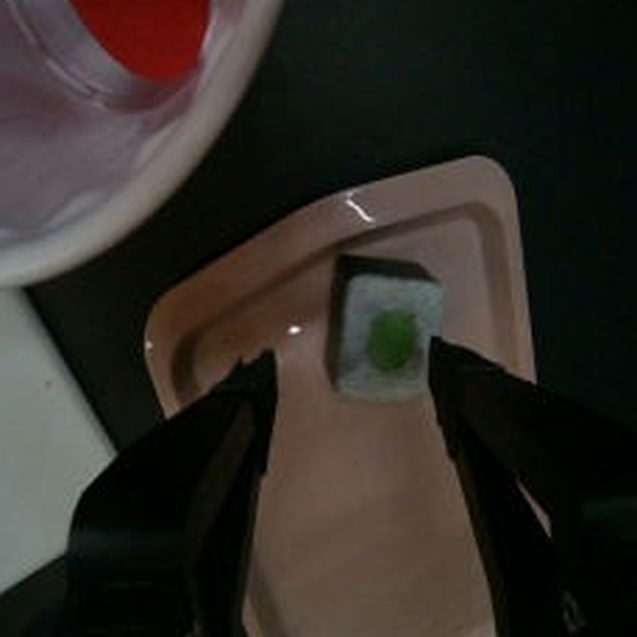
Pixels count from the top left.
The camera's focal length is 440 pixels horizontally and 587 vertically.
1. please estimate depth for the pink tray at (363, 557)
Around 20.8 centimeters.
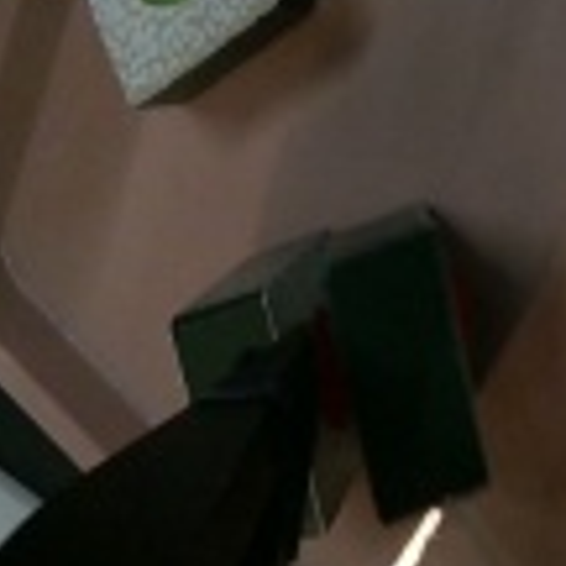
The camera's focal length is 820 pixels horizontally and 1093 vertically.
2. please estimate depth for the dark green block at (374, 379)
Around 13.4 centimeters.
